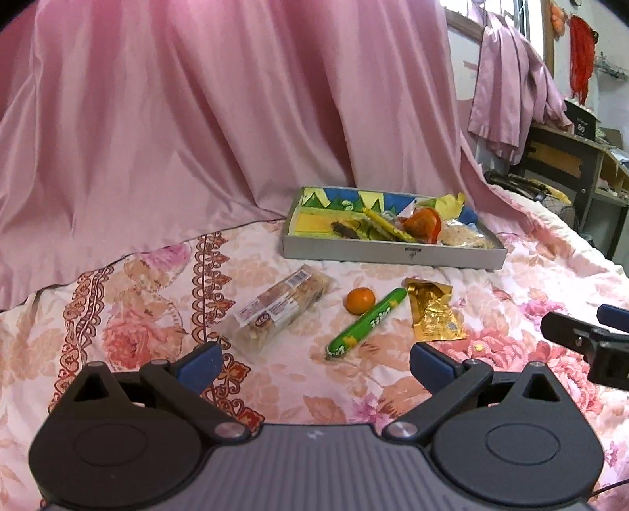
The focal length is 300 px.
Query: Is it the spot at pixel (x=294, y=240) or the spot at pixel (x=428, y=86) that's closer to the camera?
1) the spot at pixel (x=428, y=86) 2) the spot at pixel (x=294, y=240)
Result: 2
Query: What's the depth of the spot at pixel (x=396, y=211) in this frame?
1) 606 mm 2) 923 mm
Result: 1
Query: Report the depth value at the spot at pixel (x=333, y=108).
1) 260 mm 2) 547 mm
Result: 2
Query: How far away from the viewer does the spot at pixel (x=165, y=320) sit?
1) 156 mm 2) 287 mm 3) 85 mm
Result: 2
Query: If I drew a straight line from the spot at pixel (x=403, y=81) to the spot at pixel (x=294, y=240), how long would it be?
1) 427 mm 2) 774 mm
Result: 1
